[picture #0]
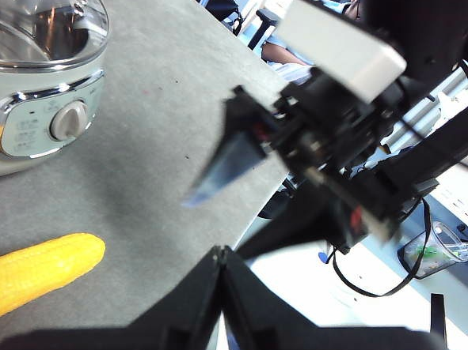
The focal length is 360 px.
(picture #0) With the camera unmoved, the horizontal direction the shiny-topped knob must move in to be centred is right.
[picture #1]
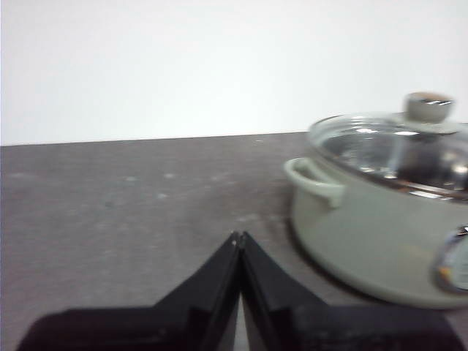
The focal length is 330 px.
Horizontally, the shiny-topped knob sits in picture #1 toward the right.
